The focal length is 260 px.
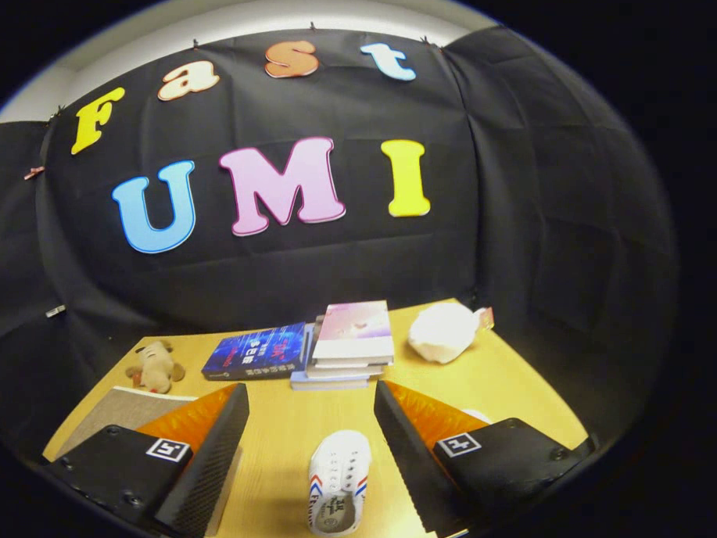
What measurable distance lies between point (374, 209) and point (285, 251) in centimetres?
32.9

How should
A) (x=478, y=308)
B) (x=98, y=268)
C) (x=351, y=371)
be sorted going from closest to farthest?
1. (x=351, y=371)
2. (x=98, y=268)
3. (x=478, y=308)

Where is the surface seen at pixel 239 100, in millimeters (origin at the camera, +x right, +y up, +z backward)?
(-352, 657, -605)

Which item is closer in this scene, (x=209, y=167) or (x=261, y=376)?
(x=261, y=376)

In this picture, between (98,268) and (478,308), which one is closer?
(98,268)

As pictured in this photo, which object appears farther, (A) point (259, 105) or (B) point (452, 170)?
(B) point (452, 170)

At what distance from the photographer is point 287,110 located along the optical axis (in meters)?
0.661

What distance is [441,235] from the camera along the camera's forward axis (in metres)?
0.928

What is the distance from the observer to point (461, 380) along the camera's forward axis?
1.552 feet

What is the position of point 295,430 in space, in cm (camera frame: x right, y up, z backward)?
(-10.3, -34.3, -37.6)

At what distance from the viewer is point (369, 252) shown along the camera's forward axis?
2.822ft

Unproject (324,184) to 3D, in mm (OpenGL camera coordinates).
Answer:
(-99, 306, -760)

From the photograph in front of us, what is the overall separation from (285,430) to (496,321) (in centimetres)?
95.7

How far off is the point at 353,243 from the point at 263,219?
304 mm

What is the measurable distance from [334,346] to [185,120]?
928 mm

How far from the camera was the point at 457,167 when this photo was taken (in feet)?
2.855

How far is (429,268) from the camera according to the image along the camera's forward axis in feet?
3.111

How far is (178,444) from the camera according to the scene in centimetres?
5.2

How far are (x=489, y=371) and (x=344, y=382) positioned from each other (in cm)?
32.9

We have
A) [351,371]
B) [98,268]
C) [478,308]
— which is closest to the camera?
[351,371]

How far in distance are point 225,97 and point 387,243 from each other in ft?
2.689

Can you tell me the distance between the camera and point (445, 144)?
32.76 inches

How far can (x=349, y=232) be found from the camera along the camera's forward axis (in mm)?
824
